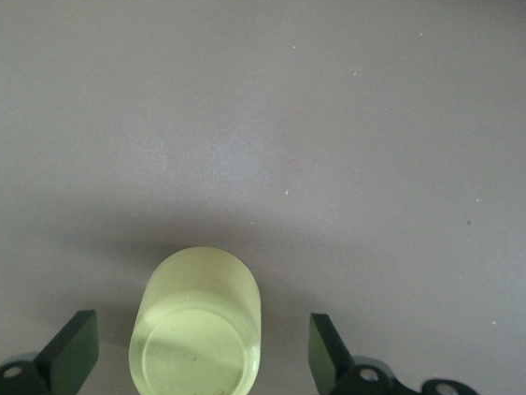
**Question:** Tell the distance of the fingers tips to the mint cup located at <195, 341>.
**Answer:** 0.6 inches

